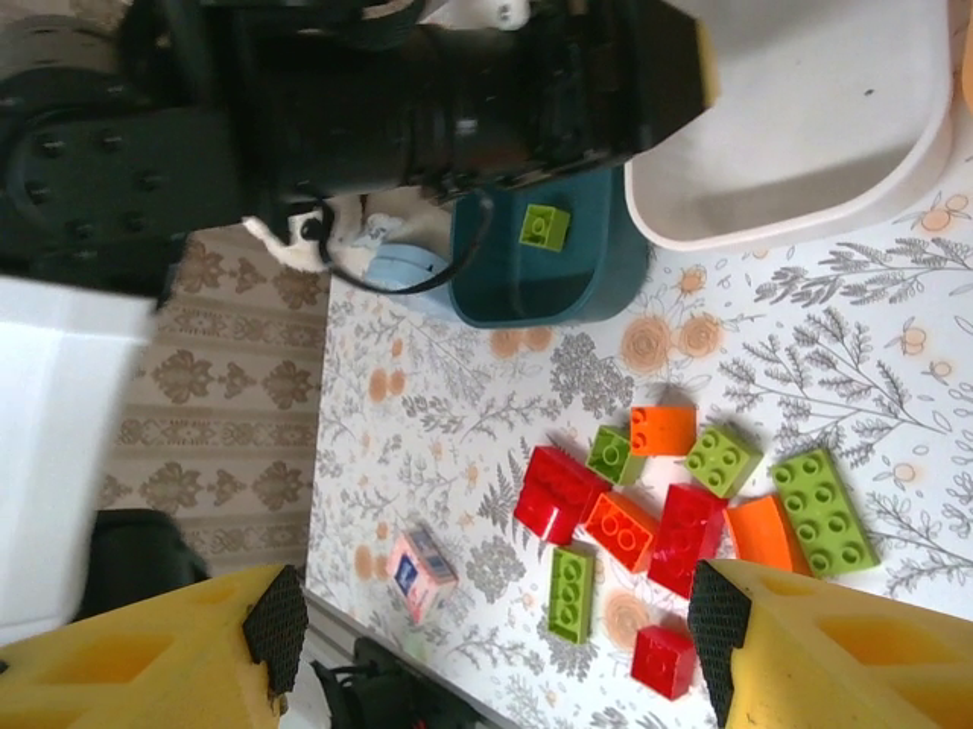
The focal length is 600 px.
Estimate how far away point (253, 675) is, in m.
0.075
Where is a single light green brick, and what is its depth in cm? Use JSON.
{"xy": [546, 227], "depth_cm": 47.3}
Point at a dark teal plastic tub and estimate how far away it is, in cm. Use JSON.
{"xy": [608, 280], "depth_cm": 38.3}
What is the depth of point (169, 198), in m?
0.169
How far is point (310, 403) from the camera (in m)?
0.857
